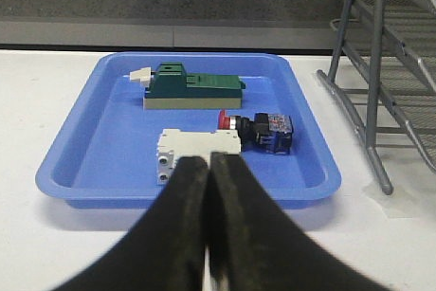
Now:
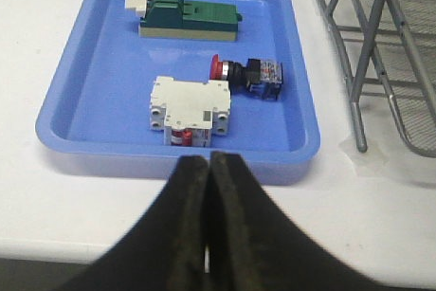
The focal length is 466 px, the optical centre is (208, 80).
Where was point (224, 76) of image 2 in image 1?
[232, 128]
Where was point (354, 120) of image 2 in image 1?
[374, 164]
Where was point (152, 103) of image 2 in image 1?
[159, 151]
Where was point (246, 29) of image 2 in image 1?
[251, 99]
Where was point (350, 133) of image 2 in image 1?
[371, 179]
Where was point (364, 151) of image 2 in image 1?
[390, 193]
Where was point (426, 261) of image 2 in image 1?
out of view
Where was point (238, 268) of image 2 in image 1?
on the gripper
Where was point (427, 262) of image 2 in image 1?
out of view
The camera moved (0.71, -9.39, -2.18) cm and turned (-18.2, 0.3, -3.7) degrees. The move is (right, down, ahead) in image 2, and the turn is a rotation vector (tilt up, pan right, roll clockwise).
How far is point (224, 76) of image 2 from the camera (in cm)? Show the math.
Same point in image 1: (232, 128)
Lens distortion: small
Corrected for the turn = (232, 128) rotated by (18.2, -0.3, 3.7) degrees = (232, -20)
Shift in y = -20 − 76 = -96 px
Pixels from centre = -20 − 80 = -100 px
Depth = (focal length × move down − pixels from centre × move ahead) / shift = (466 × (-9.39) − (-100) × (-2.18)) / (-96) = (-4375.74 − 218) / (-96) = -4593.74 / (-96) = 47.9 cm
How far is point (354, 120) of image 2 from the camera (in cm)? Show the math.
Same point in image 1: (374, 164)
Lens distortion: small
Corrected for the turn = (374, 164) rotated by (18.2, -0.3, 3.7) degrees = (369, 25)
Shift in y = 25 − 120 = -95 px
Pixels from centre = 25 − 80 = -55 px
Depth = (focal length × move down − pixels from centre × move ahead) / shift = (466 × (-9.39) − (-55) × (-2.18)) / (-95) = (-4375.74 − 119.9) / (-95) = -4495.64 / (-95) = 47.3 cm
